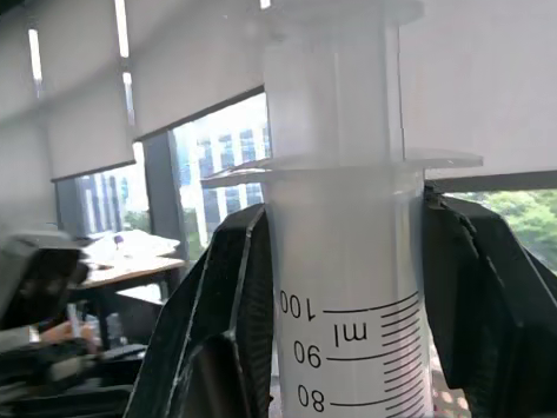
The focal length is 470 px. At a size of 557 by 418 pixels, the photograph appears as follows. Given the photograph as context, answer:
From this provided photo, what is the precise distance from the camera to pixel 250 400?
71mm

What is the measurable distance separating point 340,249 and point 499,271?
0.032 metres

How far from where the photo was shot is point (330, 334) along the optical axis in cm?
9.6

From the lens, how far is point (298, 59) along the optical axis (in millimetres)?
87

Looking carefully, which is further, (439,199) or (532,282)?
(439,199)

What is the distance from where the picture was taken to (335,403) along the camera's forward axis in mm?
99

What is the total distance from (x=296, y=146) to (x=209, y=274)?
3.2 centimetres

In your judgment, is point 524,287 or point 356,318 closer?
point 524,287

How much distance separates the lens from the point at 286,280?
0.097 metres

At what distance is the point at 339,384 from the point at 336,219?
36 millimetres

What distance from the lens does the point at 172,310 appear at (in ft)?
0.228

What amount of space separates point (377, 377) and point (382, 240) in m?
0.030

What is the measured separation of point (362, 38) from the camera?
0.278 ft

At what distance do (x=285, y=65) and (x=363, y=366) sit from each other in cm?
6.3

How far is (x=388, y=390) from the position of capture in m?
0.099

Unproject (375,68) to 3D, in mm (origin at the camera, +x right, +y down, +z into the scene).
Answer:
(18, -27, 86)

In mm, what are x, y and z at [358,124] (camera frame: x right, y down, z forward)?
(15, -16, 88)

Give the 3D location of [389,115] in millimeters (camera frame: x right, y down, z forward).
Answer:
(21, -18, 87)

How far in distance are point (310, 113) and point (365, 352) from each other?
5.0 centimetres

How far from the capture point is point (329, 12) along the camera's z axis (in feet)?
0.273
